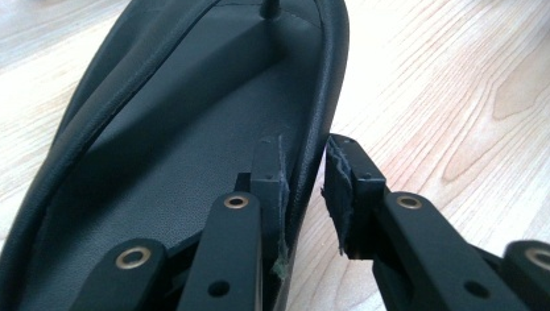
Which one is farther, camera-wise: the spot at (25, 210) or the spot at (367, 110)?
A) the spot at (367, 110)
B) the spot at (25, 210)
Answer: A
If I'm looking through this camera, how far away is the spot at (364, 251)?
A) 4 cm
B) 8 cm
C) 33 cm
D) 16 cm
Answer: B
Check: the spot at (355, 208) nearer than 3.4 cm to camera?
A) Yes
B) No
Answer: B
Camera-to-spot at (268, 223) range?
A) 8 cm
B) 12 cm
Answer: A
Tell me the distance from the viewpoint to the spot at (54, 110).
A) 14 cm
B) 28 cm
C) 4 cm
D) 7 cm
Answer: A
